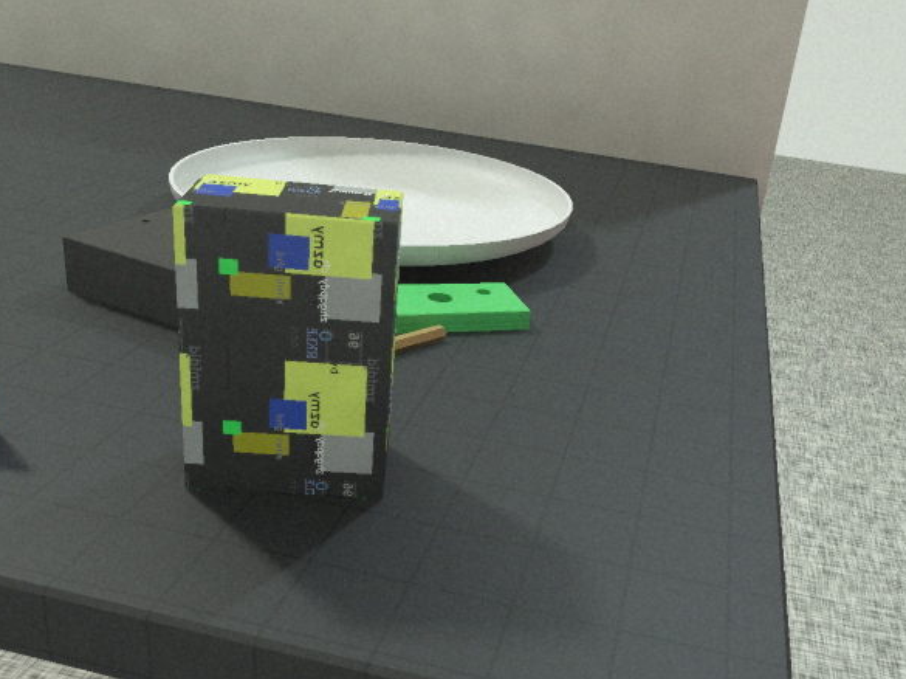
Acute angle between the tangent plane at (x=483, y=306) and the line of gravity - 88°
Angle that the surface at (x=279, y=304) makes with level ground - 90°
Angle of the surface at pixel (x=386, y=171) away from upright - 71°
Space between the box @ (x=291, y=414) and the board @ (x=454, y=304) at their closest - 11.5 centimeters
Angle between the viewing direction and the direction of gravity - 67°
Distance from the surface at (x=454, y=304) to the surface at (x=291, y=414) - 18.6 centimeters
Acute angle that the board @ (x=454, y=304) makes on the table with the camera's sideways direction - 16°
